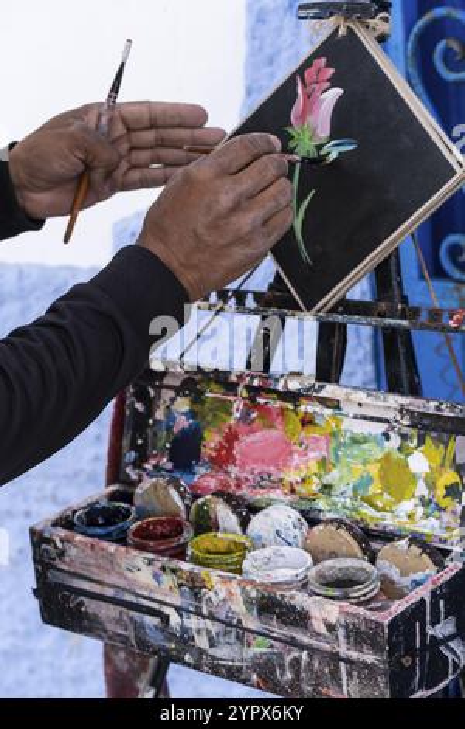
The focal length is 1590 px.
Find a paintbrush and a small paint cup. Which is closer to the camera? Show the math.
Paintbrush: pixel (103, 132), depth ≈ 144.3 cm
Small paint cup: pixel (344, 580), depth ≈ 131.0 cm
Compare the depths: 131.0 < 144.3
Closer: small paint cup
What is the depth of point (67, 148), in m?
1.425
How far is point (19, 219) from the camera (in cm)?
145.8
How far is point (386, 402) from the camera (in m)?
1.339
